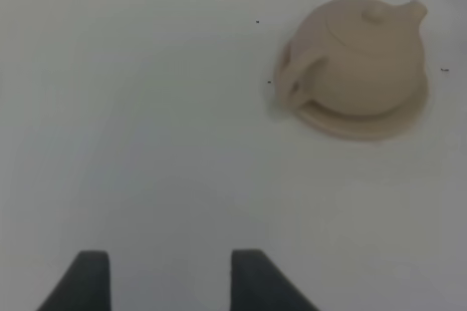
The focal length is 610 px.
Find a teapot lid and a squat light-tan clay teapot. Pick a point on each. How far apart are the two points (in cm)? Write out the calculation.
Teapot lid: pixel (375, 27), depth ≈ 39.7 cm
Squat light-tan clay teapot: pixel (355, 54), depth ≈ 39.6 cm
Gap in the image plane ≈ 2.2 cm
Depth gap = 39.7 − 39.6 = 0.1 cm
Total distance = √(gap in the image plane² + depth gap²) = √(2.2² + 0.1²) = 2.2 cm
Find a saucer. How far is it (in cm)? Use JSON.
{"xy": [384, 125], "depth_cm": 41.7}
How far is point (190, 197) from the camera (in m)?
0.389
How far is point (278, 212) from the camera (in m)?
0.384
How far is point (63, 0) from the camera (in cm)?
48.3
